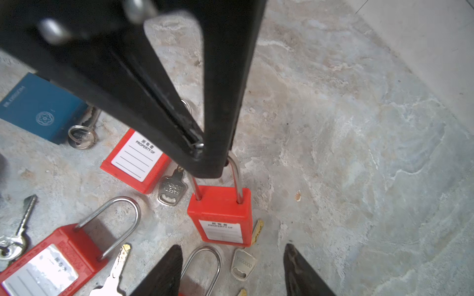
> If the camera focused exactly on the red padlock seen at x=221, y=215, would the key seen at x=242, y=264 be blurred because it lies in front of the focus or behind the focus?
behind the focus
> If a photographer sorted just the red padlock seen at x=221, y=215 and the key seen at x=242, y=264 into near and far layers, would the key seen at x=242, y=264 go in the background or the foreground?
the background
